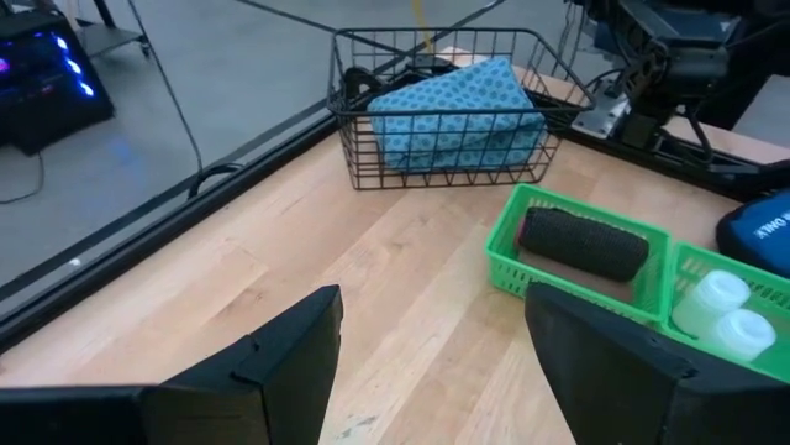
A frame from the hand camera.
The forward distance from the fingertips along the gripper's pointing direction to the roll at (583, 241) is 239mm.
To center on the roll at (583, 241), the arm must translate right.
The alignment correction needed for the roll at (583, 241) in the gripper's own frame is 157mm right and 80mm down.
